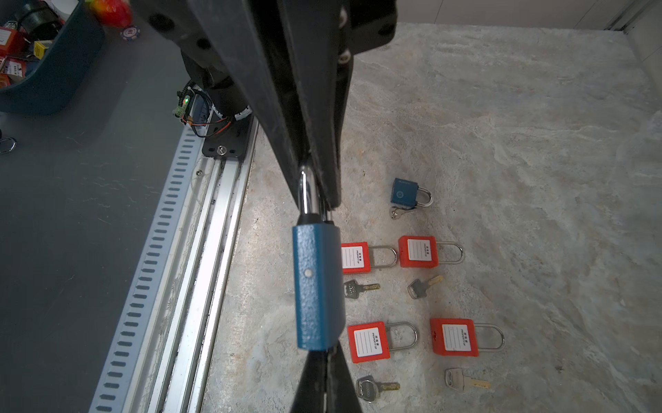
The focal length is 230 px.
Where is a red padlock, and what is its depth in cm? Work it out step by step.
Location: (419, 255)
Edge pixels: (431, 236), (431, 267)
Size in the image = 267 - 236 = 31 px
True size ≈ 4.0 cm
Depth = focal length · true size / size in the image = 230 · 4.0 / 31 = 29.7 cm
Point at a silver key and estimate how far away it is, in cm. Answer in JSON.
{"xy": [458, 382], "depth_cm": 28.4}
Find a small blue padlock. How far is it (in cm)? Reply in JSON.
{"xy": [405, 188], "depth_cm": 35.3}
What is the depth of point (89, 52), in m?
0.461
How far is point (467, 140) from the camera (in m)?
0.396
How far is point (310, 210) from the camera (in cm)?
8.5
